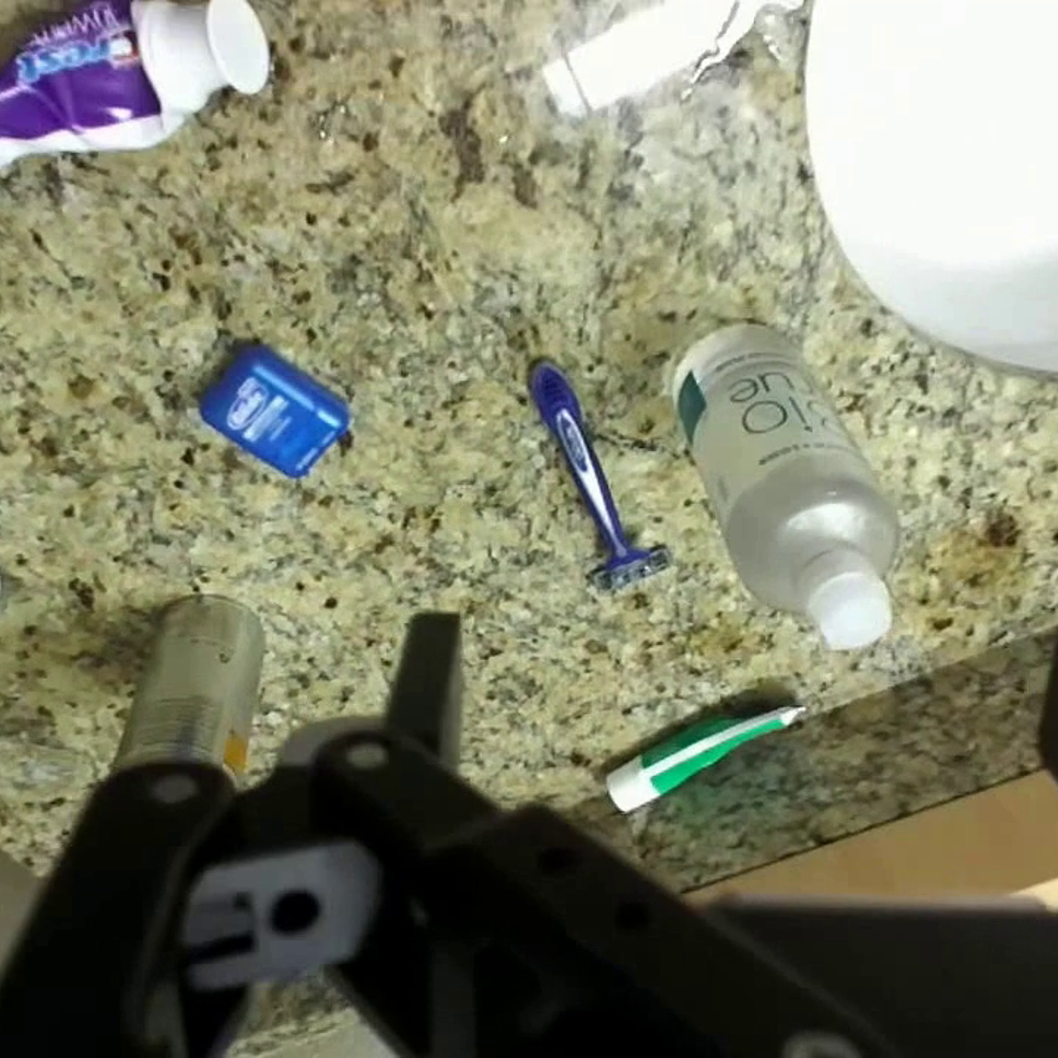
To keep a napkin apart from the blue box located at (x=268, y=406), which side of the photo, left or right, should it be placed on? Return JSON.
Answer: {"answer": "right"}
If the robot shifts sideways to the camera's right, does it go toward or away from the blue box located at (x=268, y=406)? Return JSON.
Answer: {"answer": "away from"}
